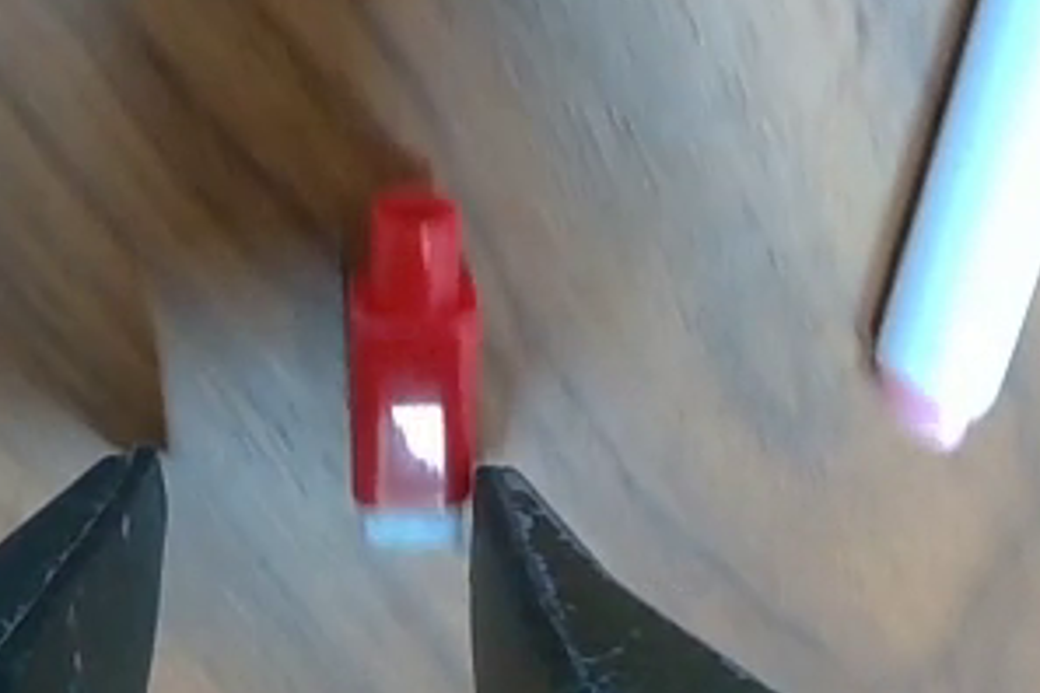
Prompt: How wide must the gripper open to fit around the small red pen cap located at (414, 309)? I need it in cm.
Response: roughly 1.3 centimetres

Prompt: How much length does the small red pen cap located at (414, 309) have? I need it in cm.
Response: roughly 3.5 centimetres

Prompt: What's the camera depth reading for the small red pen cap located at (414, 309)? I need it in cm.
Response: roughly 13.7 centimetres

